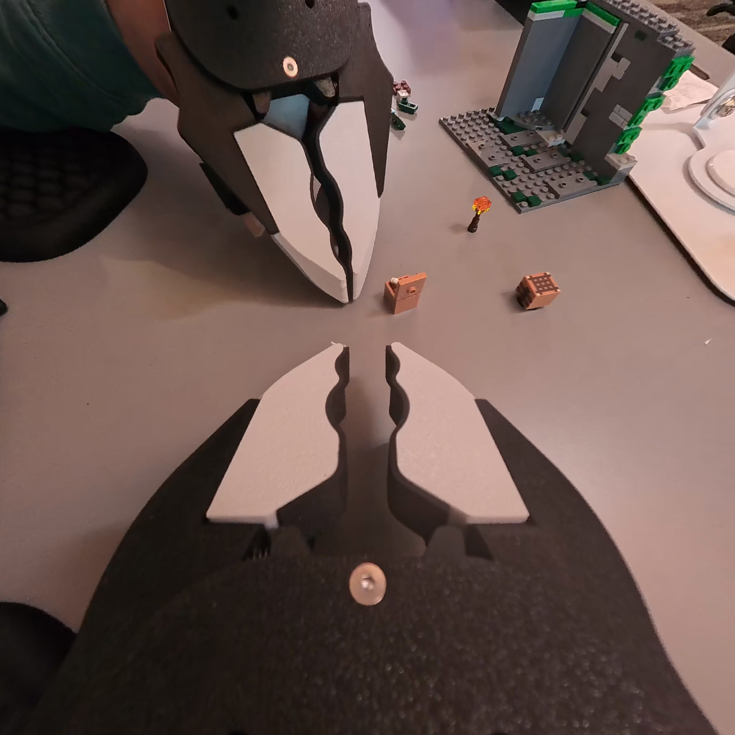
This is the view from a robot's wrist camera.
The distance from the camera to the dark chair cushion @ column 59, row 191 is 0.204 m.
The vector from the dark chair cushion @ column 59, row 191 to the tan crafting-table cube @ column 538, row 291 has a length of 0.313 m.
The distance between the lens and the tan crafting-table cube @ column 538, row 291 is 0.179 m.
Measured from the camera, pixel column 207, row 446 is 0.079 m away.
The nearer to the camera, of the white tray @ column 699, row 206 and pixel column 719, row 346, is pixel column 719, row 346.
